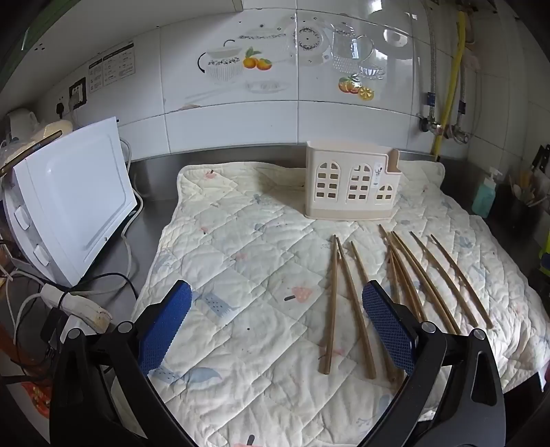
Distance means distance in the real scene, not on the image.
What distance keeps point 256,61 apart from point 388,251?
486 mm

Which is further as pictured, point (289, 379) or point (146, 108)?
point (146, 108)

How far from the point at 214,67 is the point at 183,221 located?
14.21 inches

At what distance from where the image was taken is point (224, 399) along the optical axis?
152 mm

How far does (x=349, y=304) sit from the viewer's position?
25.2cm

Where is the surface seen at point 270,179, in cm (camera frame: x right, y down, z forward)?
(-1.6, -10.4, 51.2)

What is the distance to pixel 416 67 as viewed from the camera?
0.375 m

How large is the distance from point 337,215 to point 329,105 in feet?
0.905

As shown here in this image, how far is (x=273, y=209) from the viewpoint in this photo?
0.447 meters

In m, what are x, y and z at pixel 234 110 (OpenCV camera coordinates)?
(-0.100, -0.265, 0.447)

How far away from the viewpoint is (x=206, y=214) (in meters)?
0.438

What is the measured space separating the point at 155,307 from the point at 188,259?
0.263m

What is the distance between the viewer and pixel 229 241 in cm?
36.2

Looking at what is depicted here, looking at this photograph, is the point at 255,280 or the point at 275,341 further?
the point at 255,280

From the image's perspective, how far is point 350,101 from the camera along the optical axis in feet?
1.465

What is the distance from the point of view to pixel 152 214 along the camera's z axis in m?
0.472

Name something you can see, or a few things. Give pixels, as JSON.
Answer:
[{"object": "power strip", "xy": [76, 306]}, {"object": "white appliance", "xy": [72, 199]}]
